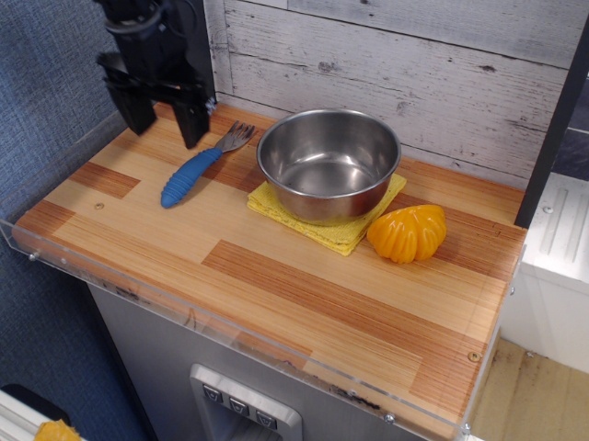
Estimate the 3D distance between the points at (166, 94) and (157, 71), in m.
0.02
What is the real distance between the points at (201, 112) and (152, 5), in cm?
8.4
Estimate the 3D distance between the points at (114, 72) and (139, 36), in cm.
7.1
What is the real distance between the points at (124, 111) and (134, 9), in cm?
10.4
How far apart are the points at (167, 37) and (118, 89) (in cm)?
6.4
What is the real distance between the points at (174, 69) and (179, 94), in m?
0.02
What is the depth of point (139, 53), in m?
0.41
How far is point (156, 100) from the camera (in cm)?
44.9
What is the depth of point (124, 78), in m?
0.45
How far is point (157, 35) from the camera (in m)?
0.41
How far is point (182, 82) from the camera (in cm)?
41.7
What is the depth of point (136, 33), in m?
0.39
